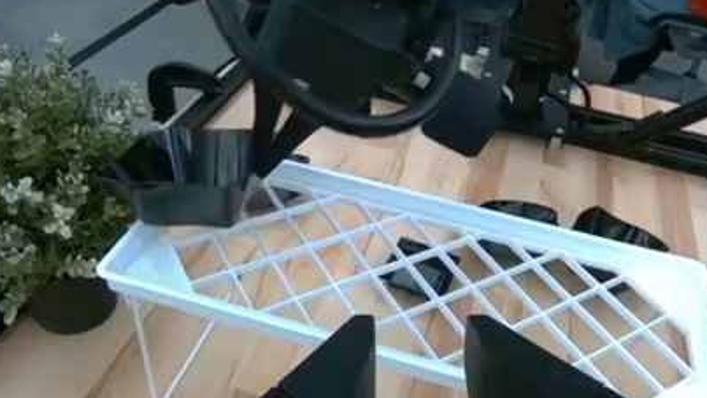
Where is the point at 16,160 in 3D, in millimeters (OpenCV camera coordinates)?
(-196, -22, 338)

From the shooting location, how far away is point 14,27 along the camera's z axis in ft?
8.801

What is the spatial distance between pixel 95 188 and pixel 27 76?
80 mm

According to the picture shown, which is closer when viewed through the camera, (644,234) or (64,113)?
(64,113)

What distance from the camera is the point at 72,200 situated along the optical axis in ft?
1.139

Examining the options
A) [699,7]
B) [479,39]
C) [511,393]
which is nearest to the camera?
[511,393]

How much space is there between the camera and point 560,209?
0.630 metres

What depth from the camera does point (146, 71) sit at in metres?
2.498

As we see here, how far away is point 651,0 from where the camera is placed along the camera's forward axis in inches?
77.39

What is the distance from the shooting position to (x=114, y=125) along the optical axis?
1.235ft

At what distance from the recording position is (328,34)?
0.220 metres

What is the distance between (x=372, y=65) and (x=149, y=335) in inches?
13.26

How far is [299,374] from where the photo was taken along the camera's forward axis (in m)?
0.078

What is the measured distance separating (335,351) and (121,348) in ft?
1.384

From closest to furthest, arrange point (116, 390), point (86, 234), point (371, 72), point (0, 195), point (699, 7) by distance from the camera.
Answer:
1. point (371, 72)
2. point (0, 195)
3. point (86, 234)
4. point (116, 390)
5. point (699, 7)

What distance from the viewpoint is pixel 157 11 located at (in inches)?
115.25

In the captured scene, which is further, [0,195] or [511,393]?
[0,195]

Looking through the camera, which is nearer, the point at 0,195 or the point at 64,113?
the point at 0,195

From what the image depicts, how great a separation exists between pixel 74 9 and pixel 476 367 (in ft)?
10.640

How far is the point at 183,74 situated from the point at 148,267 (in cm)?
44.4

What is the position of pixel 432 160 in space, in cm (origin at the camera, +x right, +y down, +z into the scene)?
(9.5, -4.5, 68.2)

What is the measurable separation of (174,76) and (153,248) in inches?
17.19

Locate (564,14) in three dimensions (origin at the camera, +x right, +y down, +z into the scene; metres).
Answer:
(0.232, -0.202, 0.633)
